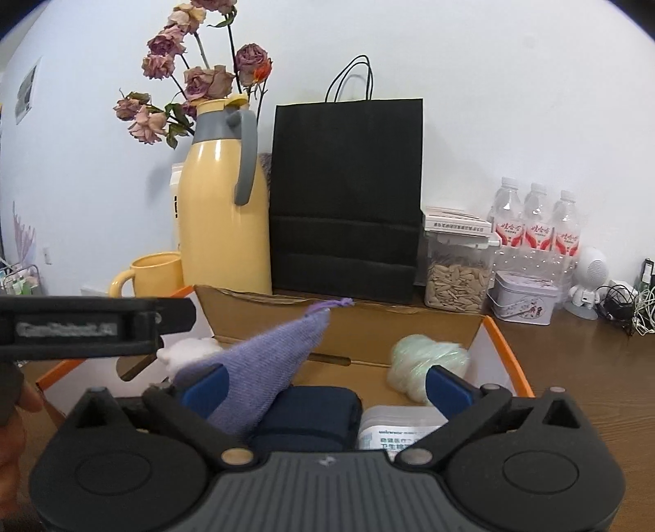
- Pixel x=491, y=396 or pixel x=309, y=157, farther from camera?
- Pixel x=309, y=157.
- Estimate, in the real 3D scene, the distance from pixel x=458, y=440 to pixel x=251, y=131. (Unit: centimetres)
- About 36.4 centimetres.
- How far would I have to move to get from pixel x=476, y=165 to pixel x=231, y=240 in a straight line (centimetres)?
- About 43.8 centimetres.
